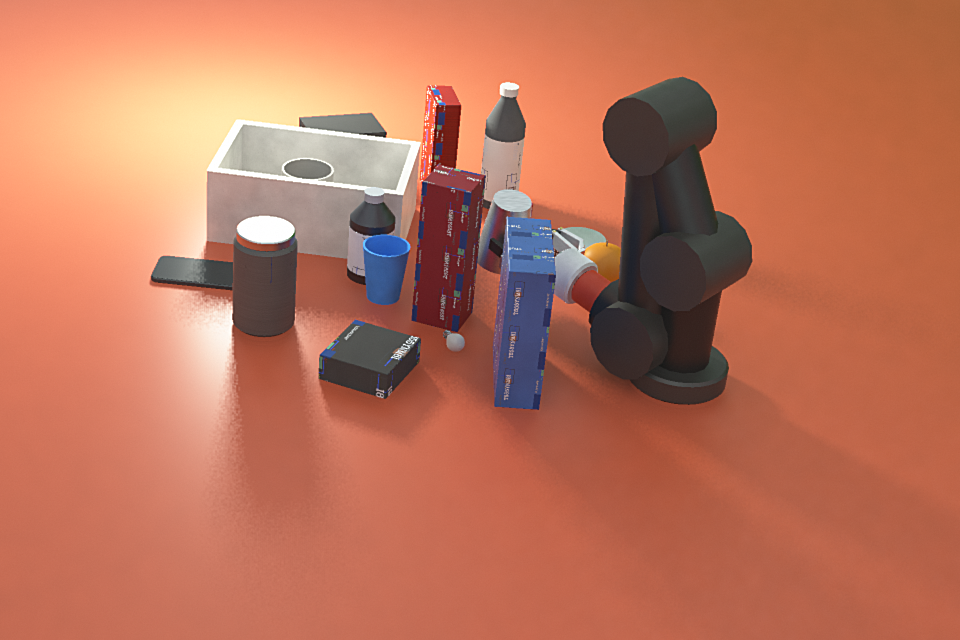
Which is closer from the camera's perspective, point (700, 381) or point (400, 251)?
point (700, 381)

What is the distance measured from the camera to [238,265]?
229.2cm

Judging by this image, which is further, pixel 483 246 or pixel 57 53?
pixel 57 53

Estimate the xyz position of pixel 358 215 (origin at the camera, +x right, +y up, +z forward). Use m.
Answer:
(-0.180, 0.154, 2.457)

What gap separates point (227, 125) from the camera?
295.8 cm

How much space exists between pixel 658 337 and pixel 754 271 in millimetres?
450

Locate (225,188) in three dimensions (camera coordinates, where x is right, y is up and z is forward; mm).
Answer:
(-387, 200, 2525)

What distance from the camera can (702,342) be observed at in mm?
2269

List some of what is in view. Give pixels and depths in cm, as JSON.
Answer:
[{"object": "jar", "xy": [264, 276], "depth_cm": 228.4}, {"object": "cup", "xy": [385, 267], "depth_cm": 240.8}]

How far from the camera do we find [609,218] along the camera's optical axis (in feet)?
9.08

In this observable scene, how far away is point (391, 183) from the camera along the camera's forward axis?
270.1cm

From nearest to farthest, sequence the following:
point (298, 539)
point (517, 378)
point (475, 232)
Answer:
point (298, 539) → point (517, 378) → point (475, 232)

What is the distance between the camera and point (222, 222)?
2.55m

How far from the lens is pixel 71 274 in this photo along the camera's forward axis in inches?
96.26

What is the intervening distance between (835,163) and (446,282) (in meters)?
1.01

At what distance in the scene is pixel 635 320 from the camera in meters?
2.25

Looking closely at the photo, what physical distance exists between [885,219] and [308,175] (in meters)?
1.00

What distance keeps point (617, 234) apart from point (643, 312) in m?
0.48
